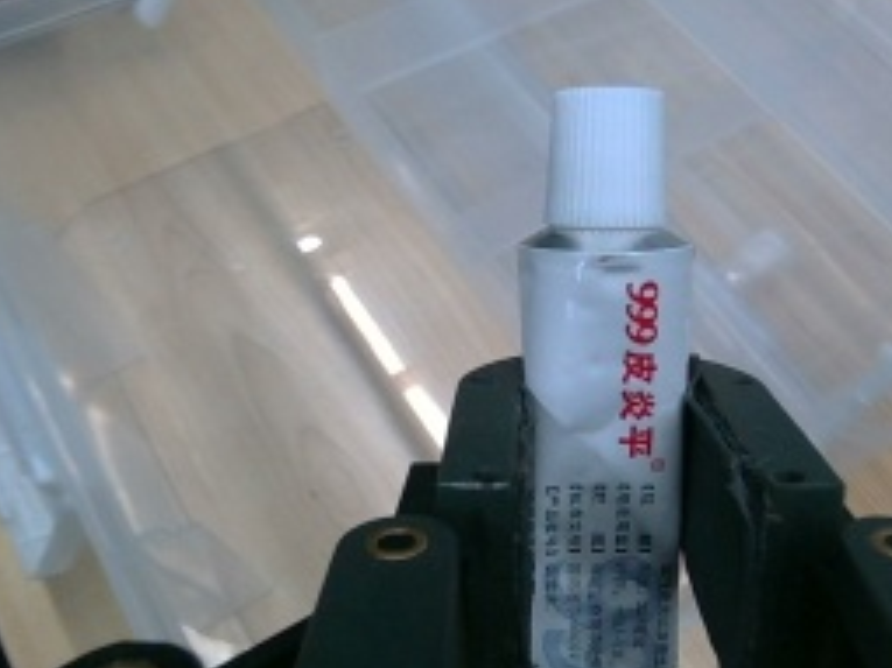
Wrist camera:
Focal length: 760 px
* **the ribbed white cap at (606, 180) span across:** 1.3 centimetres
